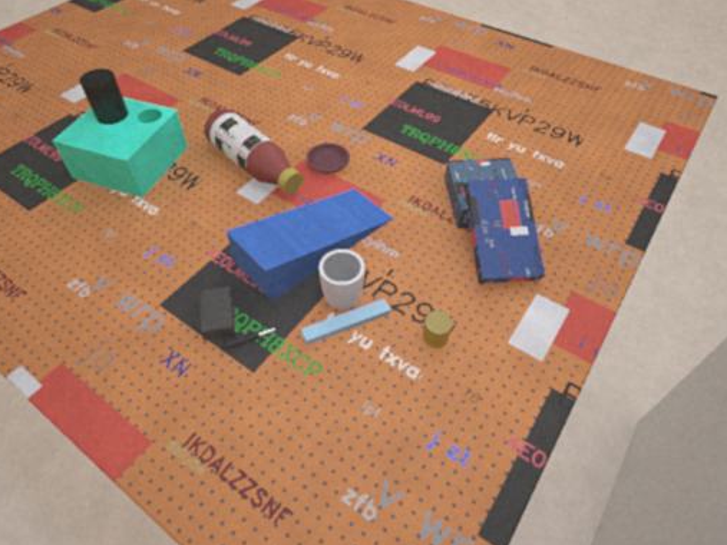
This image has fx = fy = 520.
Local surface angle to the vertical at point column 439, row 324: 89°
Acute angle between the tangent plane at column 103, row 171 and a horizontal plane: 90°
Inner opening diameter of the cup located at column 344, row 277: 0.039 m
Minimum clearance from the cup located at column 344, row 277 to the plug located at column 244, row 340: 0.062 m
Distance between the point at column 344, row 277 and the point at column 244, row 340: 0.129 m
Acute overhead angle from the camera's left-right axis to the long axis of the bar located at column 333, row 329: 24°
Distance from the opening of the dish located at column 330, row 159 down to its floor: 0.009 m
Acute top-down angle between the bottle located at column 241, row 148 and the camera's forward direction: 45°
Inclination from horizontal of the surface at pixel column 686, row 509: 90°
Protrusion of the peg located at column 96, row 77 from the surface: 0.055 m
